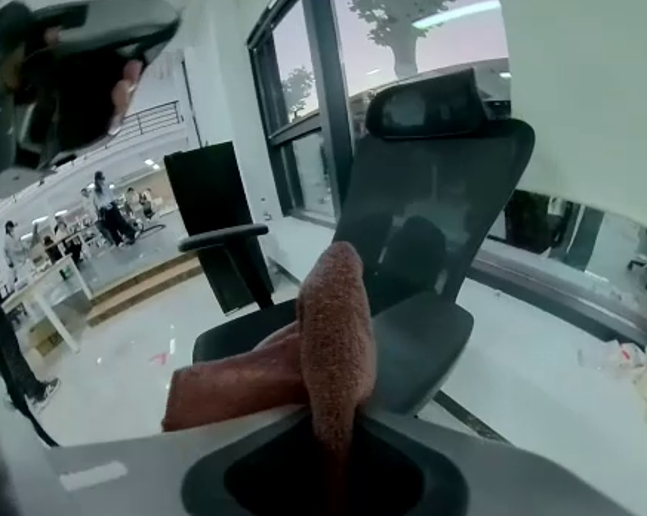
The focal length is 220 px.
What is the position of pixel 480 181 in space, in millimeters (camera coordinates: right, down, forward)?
(323, -172, 405)

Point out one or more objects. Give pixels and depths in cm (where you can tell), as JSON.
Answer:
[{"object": "reddish cloth", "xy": [338, 323]}, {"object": "armrest", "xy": [225, 237], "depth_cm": 57.6}]

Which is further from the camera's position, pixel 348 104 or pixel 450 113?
pixel 348 104

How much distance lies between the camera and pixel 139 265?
2.35m

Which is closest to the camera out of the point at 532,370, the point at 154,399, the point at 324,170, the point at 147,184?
the point at 532,370

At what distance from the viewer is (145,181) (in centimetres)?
532.5

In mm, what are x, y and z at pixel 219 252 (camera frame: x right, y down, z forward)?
(-640, -48, 1340)

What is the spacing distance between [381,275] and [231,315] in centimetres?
127.7

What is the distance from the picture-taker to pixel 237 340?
536 millimetres

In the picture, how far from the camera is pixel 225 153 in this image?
1.22m

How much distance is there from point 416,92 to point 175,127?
8.11 m

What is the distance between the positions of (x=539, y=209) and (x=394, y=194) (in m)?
0.81

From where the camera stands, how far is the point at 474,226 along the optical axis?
403mm

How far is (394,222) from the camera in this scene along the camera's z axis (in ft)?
1.87

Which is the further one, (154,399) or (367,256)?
(154,399)

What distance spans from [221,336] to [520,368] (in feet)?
2.51

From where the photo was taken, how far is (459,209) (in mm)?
436

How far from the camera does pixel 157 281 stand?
2.11 meters
